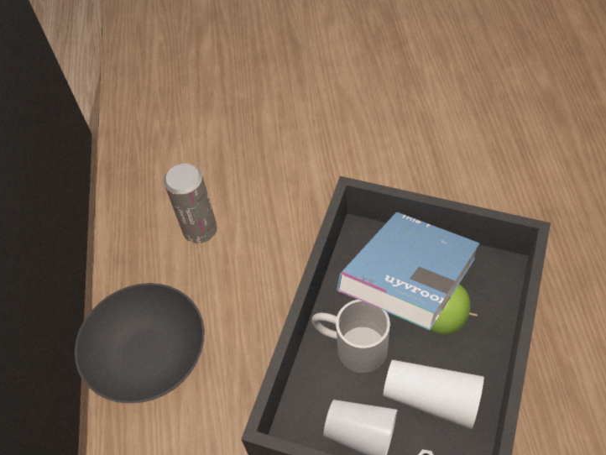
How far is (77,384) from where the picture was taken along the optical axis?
1.721 metres

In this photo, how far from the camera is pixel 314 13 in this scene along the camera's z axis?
1.340 m

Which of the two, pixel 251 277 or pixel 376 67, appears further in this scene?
pixel 376 67

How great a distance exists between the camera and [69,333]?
1714 mm

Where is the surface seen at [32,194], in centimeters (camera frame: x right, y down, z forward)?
(-60.8, -7.4, 160.2)

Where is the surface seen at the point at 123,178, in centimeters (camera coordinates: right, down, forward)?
(-28.9, -7.9, 114.7)

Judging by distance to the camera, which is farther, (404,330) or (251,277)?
(251,277)

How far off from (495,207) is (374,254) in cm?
26.2

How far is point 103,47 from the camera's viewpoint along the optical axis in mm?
1323

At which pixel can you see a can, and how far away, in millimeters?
(190, 202), 978 millimeters

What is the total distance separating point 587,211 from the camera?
1055 millimetres

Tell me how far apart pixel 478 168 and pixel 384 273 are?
327mm

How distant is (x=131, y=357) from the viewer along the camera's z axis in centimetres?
96.9

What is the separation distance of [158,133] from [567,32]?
751 millimetres

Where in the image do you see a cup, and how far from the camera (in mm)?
[361, 428], 835 mm

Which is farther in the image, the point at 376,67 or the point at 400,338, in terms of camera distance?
the point at 376,67

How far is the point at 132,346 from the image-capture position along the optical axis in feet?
3.209

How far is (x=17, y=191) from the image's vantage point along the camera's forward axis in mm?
1514

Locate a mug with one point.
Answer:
(360, 332)

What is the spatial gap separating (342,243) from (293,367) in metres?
0.204
